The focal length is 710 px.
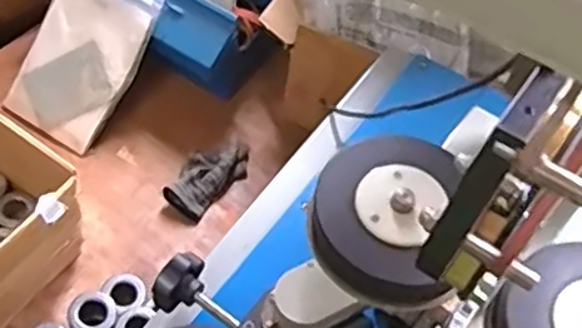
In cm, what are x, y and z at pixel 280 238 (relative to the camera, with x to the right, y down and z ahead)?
(-1.3, 8.4, 81.6)

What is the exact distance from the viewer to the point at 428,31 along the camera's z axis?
1.033 metres

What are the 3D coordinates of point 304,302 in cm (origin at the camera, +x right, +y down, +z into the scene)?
(1.0, 12.1, 63.7)

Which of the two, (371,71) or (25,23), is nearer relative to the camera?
(371,71)

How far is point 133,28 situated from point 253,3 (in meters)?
0.192

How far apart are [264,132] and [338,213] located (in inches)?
24.60

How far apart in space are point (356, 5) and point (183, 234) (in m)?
0.415

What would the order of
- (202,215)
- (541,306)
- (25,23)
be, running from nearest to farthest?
(541,306) → (202,215) → (25,23)

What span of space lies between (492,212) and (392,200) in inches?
3.71

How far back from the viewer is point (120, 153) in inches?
43.59

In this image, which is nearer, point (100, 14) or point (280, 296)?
point (280, 296)

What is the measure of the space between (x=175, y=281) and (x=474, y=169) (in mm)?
343

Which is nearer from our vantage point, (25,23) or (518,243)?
(518,243)

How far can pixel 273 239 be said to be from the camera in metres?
0.810

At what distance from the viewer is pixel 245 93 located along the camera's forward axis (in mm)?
1224

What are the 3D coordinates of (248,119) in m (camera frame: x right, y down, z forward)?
(-0.074, -0.075, 1.198)

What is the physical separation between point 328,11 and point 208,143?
0.945 feet

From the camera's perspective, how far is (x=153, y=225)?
104.0 centimetres

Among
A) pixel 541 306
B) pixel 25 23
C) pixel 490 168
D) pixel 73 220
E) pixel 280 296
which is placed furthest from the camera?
pixel 25 23

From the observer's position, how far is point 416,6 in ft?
3.295

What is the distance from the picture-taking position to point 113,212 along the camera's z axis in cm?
104.5

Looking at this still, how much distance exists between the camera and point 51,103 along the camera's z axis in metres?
1.088

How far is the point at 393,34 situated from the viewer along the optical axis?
1041 mm
